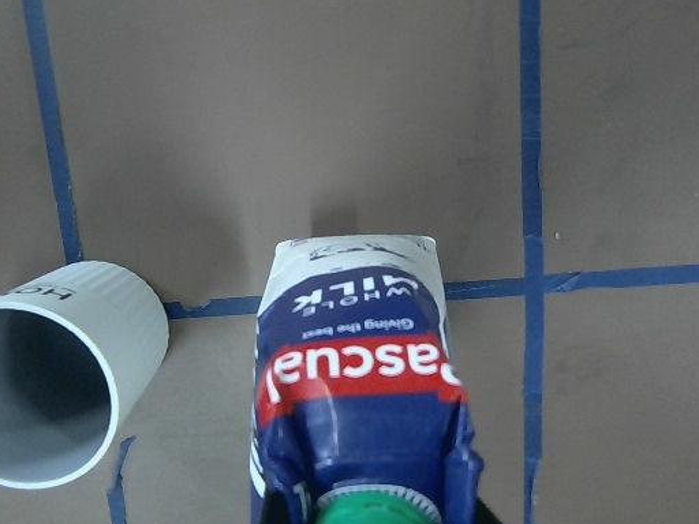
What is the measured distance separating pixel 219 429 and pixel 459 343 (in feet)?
0.473

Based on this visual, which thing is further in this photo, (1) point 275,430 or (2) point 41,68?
(2) point 41,68

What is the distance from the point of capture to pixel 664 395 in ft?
1.162

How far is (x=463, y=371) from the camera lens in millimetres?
351

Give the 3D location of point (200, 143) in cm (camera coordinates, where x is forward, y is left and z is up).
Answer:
(32.4, 7.7, 6.0)

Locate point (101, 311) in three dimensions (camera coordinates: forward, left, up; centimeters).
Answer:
(27.0, 10.7, -2.2)

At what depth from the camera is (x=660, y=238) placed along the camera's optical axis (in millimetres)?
336

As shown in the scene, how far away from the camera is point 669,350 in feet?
1.144

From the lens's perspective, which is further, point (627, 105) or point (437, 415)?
point (627, 105)

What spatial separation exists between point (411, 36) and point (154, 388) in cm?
23.2

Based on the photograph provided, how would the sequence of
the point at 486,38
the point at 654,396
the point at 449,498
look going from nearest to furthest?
the point at 449,498 < the point at 486,38 < the point at 654,396

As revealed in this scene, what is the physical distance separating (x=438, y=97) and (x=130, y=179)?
0.535 ft

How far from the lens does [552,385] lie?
353mm

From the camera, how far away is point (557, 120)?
0.323m

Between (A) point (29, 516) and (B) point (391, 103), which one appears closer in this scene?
(B) point (391, 103)

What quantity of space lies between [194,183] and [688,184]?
25.2cm

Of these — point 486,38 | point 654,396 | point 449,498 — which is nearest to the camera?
point 449,498

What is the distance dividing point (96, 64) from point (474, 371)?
25.5cm

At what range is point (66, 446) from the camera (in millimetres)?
283

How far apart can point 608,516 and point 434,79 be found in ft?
0.873

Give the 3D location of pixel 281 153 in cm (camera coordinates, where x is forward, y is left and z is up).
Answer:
(32.5, 3.5, 5.5)

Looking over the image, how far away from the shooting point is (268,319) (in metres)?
0.186

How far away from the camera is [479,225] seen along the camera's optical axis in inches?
13.15
